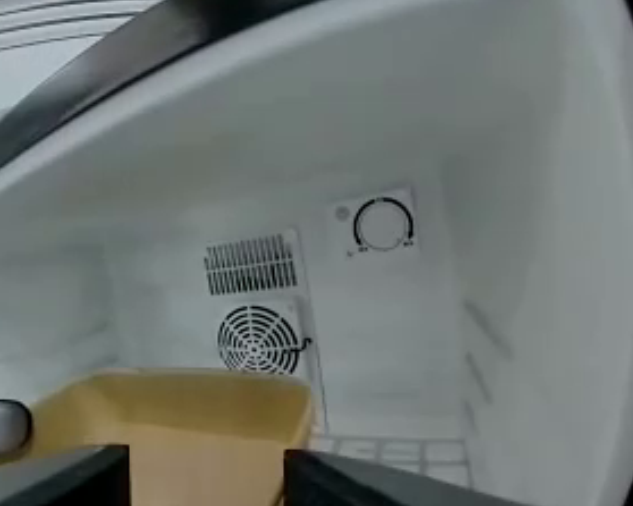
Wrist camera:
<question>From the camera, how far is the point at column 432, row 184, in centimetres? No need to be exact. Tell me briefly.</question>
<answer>In this image, the depth of the point at column 432, row 184 is roughly 26cm.</answer>
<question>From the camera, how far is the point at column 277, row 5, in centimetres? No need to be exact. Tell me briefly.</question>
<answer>In this image, the depth of the point at column 277, row 5 is roughly 7cm.</answer>
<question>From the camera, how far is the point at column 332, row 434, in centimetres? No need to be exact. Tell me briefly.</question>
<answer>In this image, the depth of the point at column 332, row 434 is roughly 31cm.</answer>
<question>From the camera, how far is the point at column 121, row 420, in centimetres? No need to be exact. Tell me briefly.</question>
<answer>In this image, the depth of the point at column 121, row 420 is roughly 14cm.</answer>
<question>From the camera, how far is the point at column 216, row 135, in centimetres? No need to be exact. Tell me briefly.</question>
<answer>In this image, the depth of the point at column 216, row 135 is roughly 12cm.</answer>
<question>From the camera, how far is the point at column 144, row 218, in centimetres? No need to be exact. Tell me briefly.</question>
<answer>In this image, the depth of the point at column 144, row 218 is roughly 32cm.</answer>
